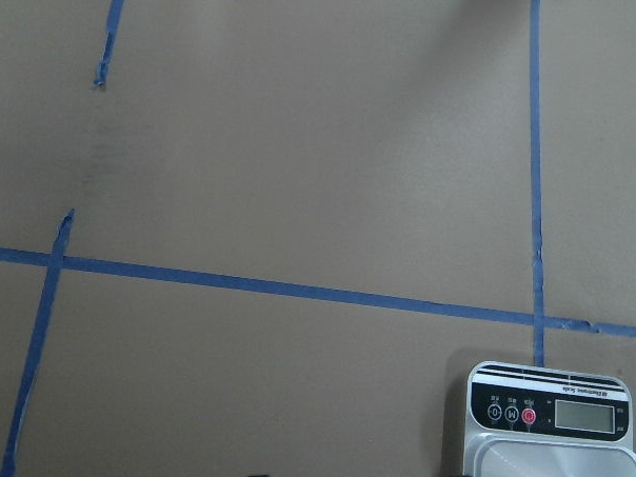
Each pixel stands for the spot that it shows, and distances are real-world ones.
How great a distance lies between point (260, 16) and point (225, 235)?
0.207 m

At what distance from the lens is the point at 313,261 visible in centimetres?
40.7

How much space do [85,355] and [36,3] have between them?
0.297 meters

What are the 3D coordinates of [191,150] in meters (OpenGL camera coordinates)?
(-0.106, 0.074, -0.409)

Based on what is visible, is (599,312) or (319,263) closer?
(319,263)

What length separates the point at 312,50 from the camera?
448 mm

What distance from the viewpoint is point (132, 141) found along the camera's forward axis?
0.402 m

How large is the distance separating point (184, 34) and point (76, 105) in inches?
4.37

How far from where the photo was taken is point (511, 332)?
423mm

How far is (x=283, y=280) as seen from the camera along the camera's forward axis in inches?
15.72

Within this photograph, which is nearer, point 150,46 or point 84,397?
point 84,397

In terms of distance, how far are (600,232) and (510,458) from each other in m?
0.230

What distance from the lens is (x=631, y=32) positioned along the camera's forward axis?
1.696 ft

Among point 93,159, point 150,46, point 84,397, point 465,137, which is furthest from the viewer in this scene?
point 465,137

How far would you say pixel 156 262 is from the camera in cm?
38.5

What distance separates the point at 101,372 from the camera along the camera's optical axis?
1.189 feet

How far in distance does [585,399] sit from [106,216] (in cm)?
41.5

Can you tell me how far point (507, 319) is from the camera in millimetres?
425

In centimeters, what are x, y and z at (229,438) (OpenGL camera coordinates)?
(-6.6, -14.9, -36.7)

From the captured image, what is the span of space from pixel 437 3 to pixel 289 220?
270 mm

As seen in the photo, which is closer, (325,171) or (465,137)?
(325,171)

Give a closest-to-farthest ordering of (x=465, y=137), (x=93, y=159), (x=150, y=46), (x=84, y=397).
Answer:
(x=84, y=397) → (x=93, y=159) → (x=150, y=46) → (x=465, y=137)

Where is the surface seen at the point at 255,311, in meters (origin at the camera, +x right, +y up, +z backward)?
(-0.050, -0.058, -0.390)
